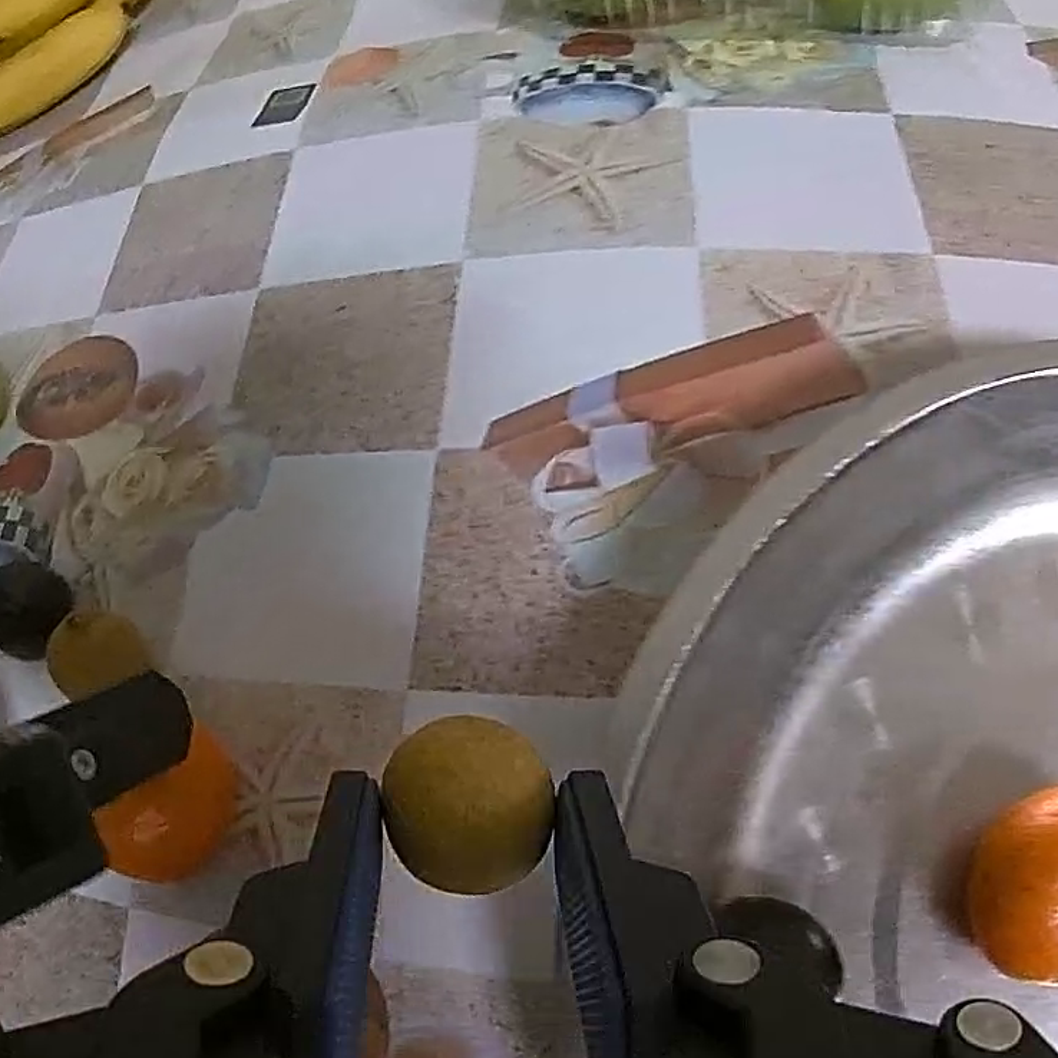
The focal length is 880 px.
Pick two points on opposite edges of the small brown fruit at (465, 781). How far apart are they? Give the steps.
True size ≈ 2.7 cm
Endpoints: (455, 716), (484, 895)
Size in the image = √((484 − 455)² + (895 − 716)²) = 181 px
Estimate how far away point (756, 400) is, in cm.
20.5
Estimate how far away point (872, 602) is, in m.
0.176
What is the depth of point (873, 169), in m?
0.221
